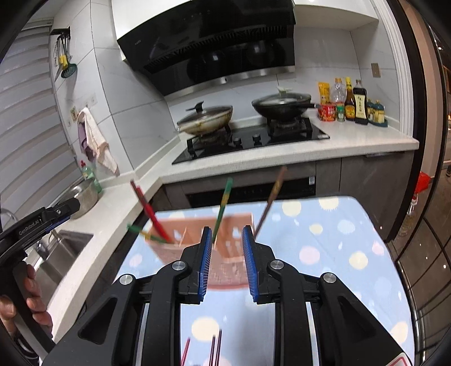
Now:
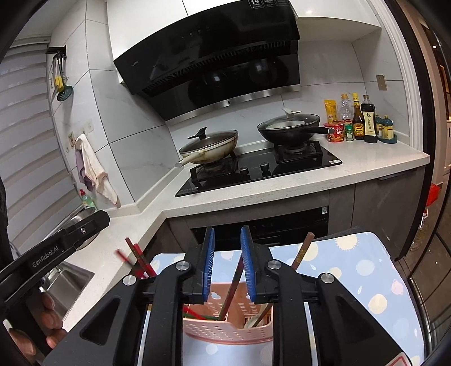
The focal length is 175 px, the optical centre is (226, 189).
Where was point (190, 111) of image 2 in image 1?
[188, 87]
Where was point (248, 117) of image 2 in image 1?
[243, 94]
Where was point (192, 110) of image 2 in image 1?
[190, 86]
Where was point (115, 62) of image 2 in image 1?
[118, 41]
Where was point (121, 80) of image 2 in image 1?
[124, 58]
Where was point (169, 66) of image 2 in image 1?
[170, 45]
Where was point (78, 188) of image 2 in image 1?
[78, 160]
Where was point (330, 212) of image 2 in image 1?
[317, 182]
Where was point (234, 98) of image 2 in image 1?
[231, 76]
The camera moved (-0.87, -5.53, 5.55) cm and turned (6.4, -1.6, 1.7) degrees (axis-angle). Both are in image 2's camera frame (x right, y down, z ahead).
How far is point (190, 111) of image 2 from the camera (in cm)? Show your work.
In image 1: (188, 87)
Lens distortion: too large to triangulate
Estimated depth: about 100.4 cm
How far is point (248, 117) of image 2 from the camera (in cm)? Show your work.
In image 1: (243, 94)
Lens distortion: too large to triangulate
Estimated depth: about 103.7 cm
